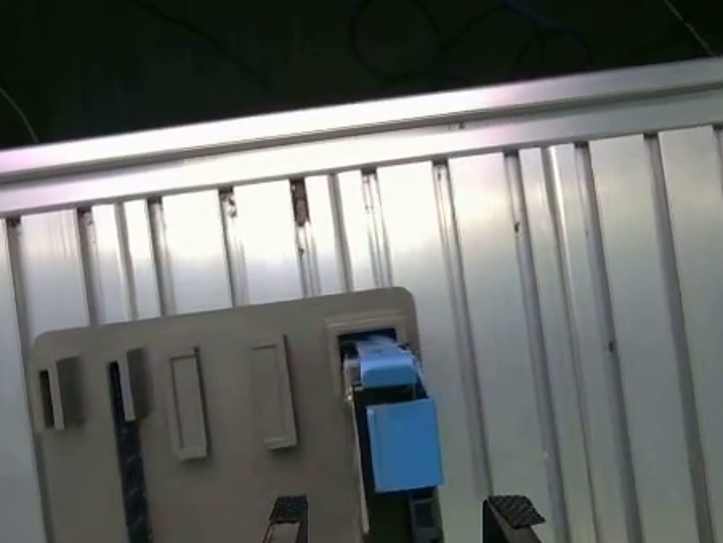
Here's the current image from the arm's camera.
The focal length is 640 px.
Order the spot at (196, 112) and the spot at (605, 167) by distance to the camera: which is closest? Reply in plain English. Between the spot at (196, 112) and the spot at (605, 167), the lens is nearest to the spot at (605, 167).
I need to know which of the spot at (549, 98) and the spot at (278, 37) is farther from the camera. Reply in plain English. Between the spot at (549, 98) and the spot at (278, 37), the more distant from the lens is the spot at (278, 37).
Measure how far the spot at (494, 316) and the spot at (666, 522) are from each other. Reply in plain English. As the crow flies, the spot at (494, 316) to the spot at (666, 522) is 14.8 cm.
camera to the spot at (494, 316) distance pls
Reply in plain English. The spot at (494, 316) lies at roughly 35.2 cm from the camera.
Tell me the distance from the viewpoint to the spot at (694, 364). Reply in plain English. The z-distance from the camera to the spot at (694, 364) is 35.2 cm.
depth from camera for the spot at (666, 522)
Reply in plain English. The spot at (666, 522) sits 34.8 cm from the camera.
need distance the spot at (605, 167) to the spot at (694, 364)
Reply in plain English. The distance from the spot at (605, 167) to the spot at (694, 364) is 12.0 cm.
